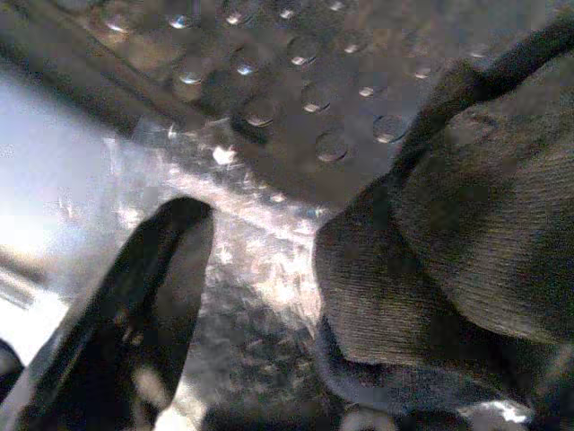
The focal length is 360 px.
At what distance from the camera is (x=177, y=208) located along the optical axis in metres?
0.085

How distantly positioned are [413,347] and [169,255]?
0.048 m

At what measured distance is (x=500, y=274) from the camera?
5.6cm

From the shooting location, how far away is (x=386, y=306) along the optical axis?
65mm

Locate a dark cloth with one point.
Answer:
(448, 234)

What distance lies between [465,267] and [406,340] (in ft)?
0.053

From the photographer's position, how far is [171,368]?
2.93 inches

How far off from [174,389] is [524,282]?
0.068 meters

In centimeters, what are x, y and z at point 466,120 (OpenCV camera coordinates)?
(3.3, -1.6, 6.6)

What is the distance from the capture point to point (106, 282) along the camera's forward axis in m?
0.062

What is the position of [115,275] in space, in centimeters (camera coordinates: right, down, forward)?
(-3.0, 1.1, 6.3)

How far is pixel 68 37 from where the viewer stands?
0.740 ft

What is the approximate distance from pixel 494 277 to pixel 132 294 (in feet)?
0.195

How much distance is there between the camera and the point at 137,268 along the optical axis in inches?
2.55

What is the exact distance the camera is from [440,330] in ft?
0.198
